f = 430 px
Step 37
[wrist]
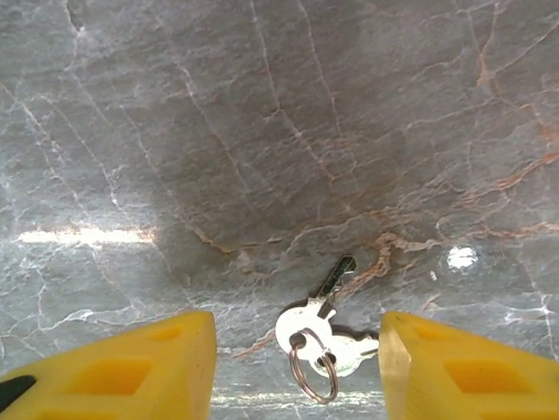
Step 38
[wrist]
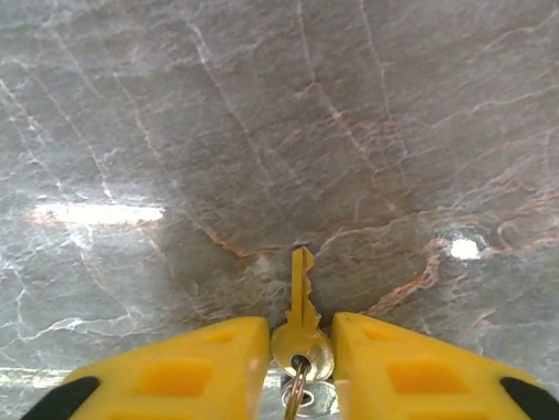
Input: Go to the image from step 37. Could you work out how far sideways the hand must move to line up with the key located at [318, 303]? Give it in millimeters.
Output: Right 5 mm.
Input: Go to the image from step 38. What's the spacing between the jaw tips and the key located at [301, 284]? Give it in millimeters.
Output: 15 mm.
